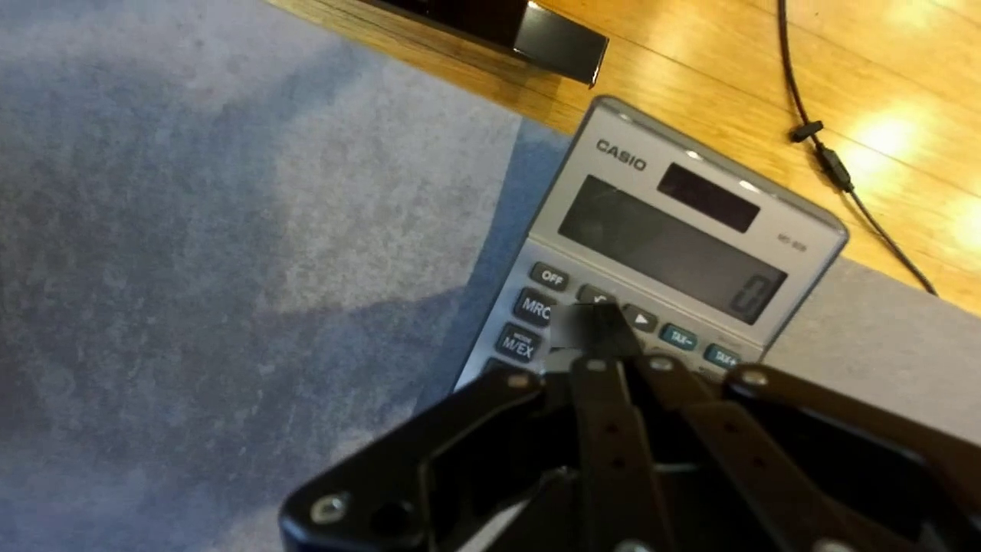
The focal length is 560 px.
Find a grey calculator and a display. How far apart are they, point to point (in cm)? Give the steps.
Grey calculator: at (669, 236), depth: about 19.9 cm
Display: at (628, 231), depth: about 19.8 cm
Offset in the image plane: about 1.5 cm
Depth offset = 19.9 - 19.8 = 0.1 cm
Straight-line distance = sqrt(offset in the image plane^2 + depth offset^2) = sqrt(1.5^2 + 0.1^2) = 1.5 cm
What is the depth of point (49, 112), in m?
0.19
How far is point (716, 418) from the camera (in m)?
0.10
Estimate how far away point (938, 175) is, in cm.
113.8
